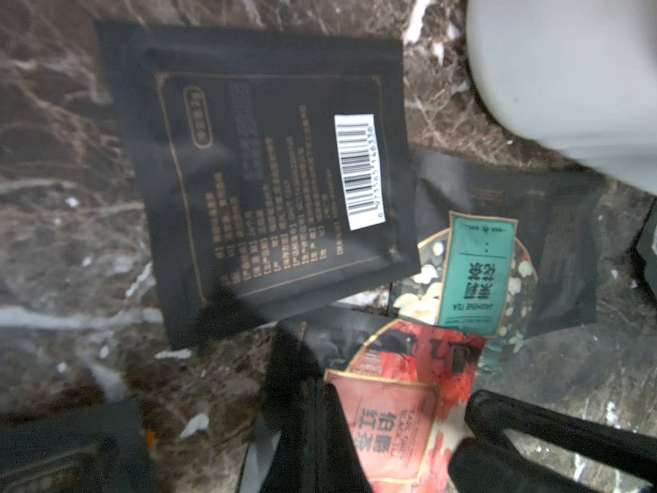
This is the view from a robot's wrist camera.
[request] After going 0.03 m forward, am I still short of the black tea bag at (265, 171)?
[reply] no
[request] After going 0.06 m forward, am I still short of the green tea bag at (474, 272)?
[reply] no
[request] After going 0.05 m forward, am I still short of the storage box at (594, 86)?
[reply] no
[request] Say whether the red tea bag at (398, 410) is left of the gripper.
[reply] no
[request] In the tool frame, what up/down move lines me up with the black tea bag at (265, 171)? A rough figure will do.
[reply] 7 cm up
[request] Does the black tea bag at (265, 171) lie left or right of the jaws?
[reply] left
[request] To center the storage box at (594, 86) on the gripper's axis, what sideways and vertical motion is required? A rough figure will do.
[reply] 8 cm right / 9 cm up
